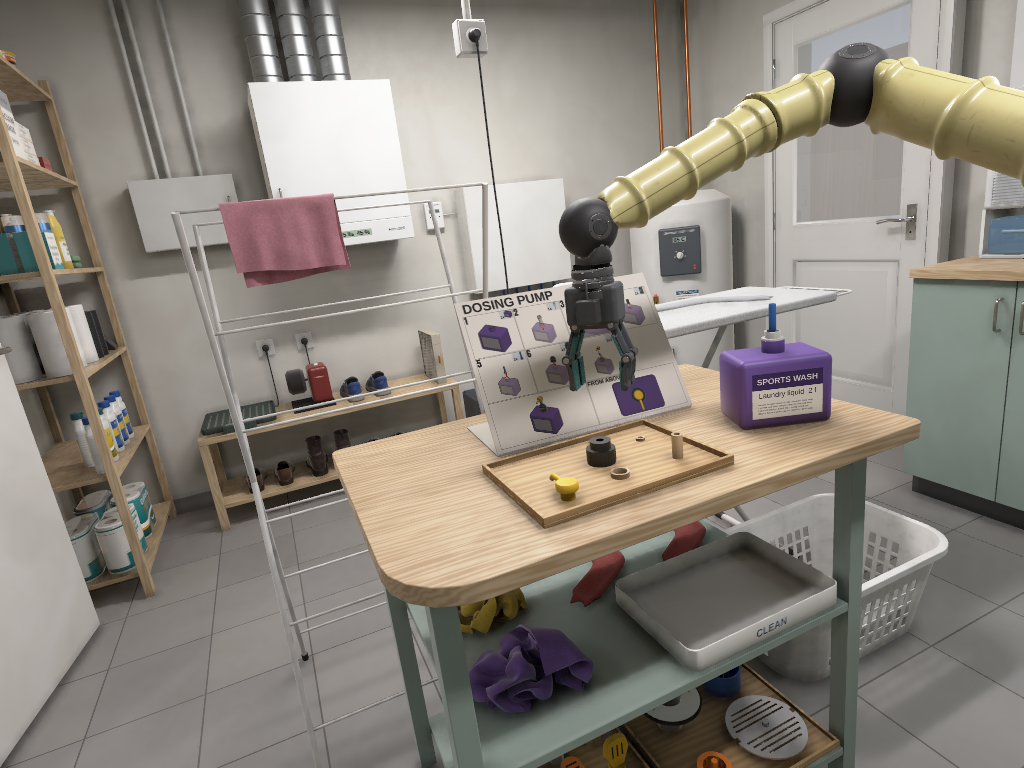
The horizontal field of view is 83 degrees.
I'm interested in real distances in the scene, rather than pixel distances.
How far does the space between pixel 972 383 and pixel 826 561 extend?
802 mm

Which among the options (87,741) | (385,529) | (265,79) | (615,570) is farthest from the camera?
(265,79)

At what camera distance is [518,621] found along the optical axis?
115.7 cm

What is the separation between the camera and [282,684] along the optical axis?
66.60 inches

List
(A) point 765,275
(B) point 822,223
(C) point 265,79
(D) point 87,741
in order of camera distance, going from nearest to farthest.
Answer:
(D) point 87,741
(C) point 265,79
(B) point 822,223
(A) point 765,275

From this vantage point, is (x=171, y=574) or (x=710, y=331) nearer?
(x=171, y=574)

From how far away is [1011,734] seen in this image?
50.06 inches

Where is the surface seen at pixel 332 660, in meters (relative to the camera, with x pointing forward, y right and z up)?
(1.765, -0.543, -0.837)

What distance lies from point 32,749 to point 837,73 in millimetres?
2396

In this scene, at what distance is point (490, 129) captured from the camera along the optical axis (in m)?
3.220

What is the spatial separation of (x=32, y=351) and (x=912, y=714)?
110.72 inches

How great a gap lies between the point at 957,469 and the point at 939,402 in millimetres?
244

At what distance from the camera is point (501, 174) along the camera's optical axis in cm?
329.4

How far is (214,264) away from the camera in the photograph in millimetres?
2808

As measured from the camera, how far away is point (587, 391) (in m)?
1.123

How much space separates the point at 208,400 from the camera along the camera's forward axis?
291.1 cm

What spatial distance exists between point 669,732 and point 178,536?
238.3 cm

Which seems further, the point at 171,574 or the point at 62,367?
the point at 171,574

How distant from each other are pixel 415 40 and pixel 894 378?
9.390ft

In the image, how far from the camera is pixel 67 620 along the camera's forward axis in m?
1.894

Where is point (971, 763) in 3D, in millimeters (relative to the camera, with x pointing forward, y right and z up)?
(1220, 962, -794)

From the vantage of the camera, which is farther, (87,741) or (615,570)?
(87,741)

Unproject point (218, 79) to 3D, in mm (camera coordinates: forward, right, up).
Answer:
(2672, -1345, 1395)
